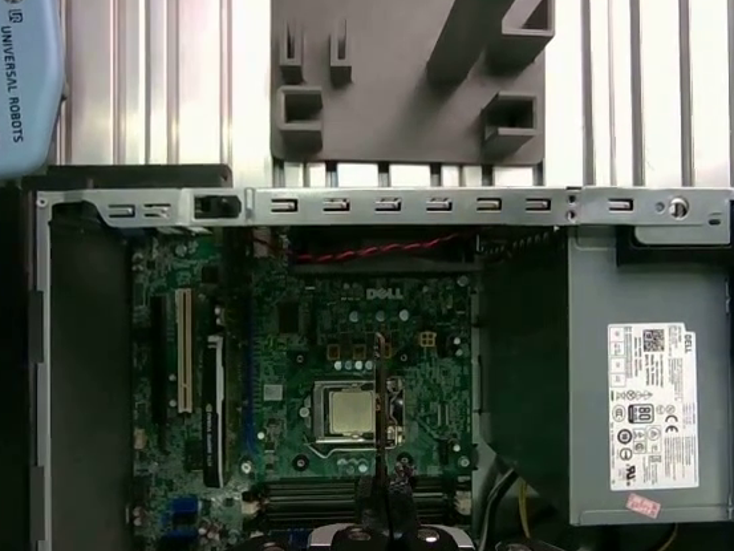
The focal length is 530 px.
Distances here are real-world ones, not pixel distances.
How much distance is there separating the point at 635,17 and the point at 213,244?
370 millimetres

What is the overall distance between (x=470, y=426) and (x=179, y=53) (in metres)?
0.35

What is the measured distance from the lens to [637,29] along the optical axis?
0.42 metres

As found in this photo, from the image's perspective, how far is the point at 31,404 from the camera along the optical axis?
0.708 feet

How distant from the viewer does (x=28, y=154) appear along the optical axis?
349 mm

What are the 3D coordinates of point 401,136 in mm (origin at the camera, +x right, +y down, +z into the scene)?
(26, -104, 398)

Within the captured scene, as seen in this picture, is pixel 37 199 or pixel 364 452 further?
pixel 364 452

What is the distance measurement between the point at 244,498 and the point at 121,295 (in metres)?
0.16

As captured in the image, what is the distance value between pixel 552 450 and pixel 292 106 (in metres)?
0.27

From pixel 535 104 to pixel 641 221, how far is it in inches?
6.34

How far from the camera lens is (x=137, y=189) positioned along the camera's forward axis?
0.22m

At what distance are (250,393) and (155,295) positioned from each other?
97 millimetres

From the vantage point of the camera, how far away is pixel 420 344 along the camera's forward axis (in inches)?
14.74

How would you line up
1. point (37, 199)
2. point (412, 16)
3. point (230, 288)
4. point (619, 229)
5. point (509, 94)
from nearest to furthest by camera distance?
point (37, 199)
point (619, 229)
point (230, 288)
point (509, 94)
point (412, 16)

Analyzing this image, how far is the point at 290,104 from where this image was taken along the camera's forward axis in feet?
1.20

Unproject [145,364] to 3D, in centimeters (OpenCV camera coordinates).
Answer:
(-15.8, 6.3, 36.6)

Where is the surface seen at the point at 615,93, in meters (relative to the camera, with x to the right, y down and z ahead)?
(0.193, -0.141, 0.415)

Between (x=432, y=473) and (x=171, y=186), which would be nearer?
(x=171, y=186)

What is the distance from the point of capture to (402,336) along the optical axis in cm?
38.1

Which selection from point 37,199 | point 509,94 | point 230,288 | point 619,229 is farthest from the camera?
point 509,94

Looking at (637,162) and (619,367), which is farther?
(637,162)

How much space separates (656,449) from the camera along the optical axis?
0.24 metres

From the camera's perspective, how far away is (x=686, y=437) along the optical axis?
0.806ft
